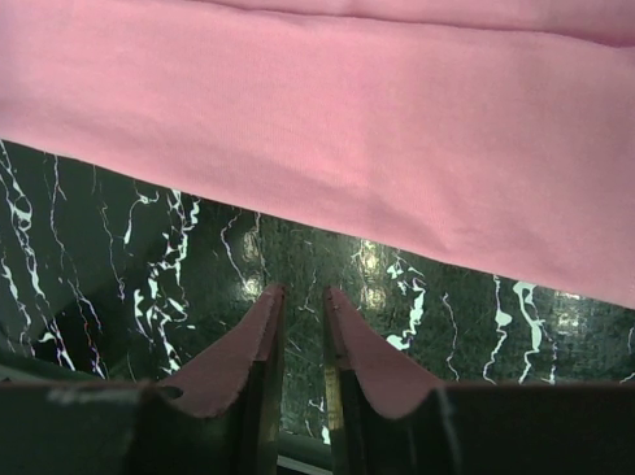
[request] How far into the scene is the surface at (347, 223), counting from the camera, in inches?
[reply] The distance from the camera to the surface at (347, 223) is 9.7in.
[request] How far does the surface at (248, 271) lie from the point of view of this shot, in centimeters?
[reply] In camera coordinates, the surface at (248, 271) has a depth of 29.0cm.
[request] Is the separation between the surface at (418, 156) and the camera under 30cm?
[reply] Yes
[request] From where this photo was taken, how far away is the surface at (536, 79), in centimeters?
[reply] The depth of the surface at (536, 79) is 19.3cm.
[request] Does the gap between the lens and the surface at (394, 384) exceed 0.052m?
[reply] Yes
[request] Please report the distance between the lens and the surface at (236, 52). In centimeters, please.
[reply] The range from the camera to the surface at (236, 52) is 24.1cm.
